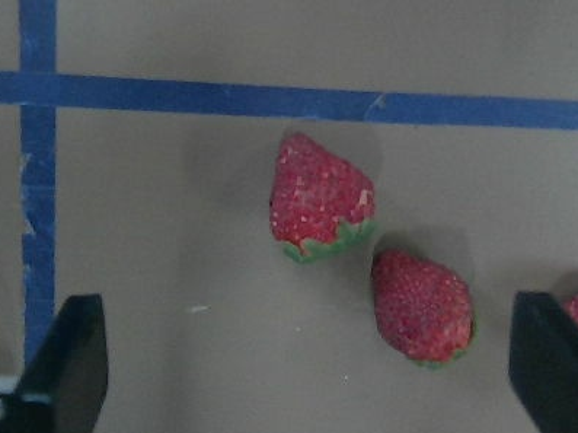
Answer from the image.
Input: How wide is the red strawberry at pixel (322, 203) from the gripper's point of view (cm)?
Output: It measures about 2.9 centimetres.
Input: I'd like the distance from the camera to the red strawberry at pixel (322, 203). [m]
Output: It's 0.188 metres away.
